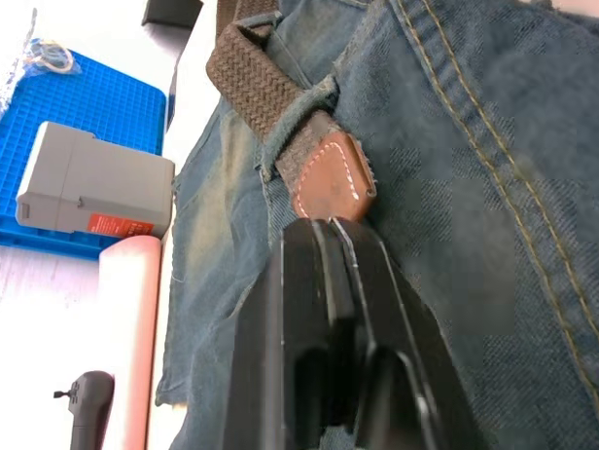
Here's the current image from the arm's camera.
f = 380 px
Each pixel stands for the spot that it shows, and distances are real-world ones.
The spot at (226, 256) to the spot at (532, 338), how far? approx 0.205 m
In this picture, how far from the camera is the spot at (226, 256)? I'd estimate 0.260 m.
How much distance separates the camera from the spot at (108, 431)? It's about 0.368 m away.
How far is the spot at (532, 338) from me, looking through this camera? It's 0.080 m away.
distance from camera to the spot at (482, 136)? About 0.097 m.
Along the viewing direction, how far away is the spot at (535, 415)? It's roughly 0.077 m from the lens.
